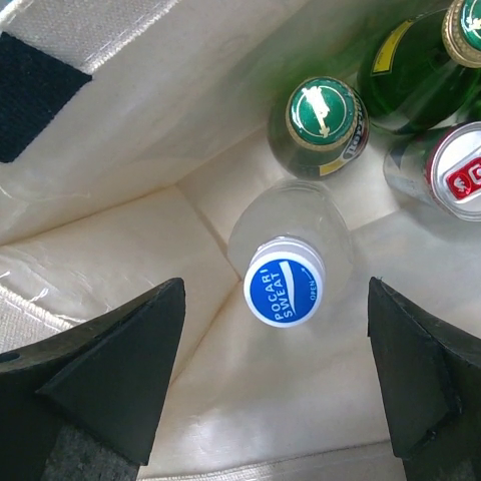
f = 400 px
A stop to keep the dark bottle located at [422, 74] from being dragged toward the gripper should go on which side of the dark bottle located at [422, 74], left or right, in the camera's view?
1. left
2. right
1. left
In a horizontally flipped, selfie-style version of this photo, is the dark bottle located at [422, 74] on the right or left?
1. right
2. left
2. left
